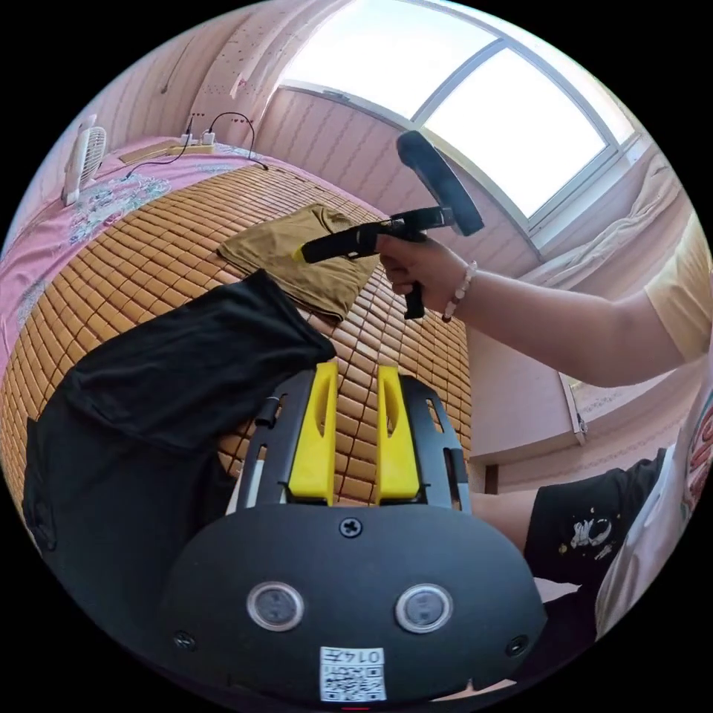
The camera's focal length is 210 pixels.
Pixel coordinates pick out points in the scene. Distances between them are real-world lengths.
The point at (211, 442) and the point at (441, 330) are 51 cm apart.
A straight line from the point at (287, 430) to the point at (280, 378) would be 19 cm long.
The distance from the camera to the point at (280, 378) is 26 cm.
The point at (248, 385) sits 23 cm from the camera.
